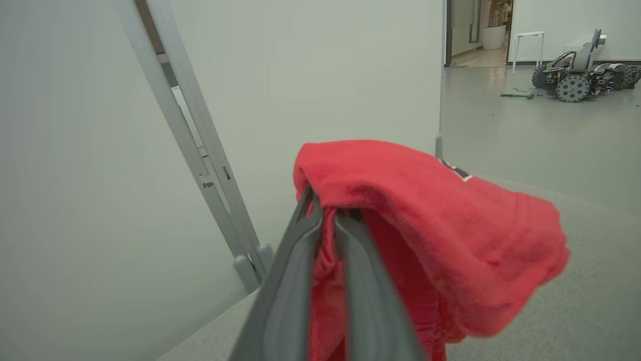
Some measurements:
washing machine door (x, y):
Not visible.
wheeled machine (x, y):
(580, 75)
